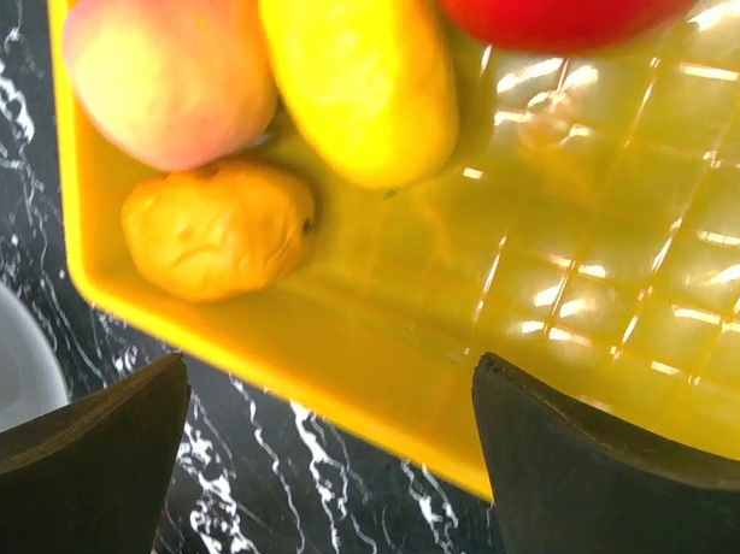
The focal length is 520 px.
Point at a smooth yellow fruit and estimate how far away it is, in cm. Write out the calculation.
Pixel: (362, 59)
Edges: (283, 98), (454, 81)
Span in the image = √((454 - 283)² + (98 - 81)²) = 172 px
Physical span ≈ 5.6 cm
Distance = focal length · physical span / span in the image = 520 · 5.6 / 172 = 16.9 cm
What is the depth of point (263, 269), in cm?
21.5
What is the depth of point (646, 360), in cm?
20.3
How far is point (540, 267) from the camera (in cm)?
21.0
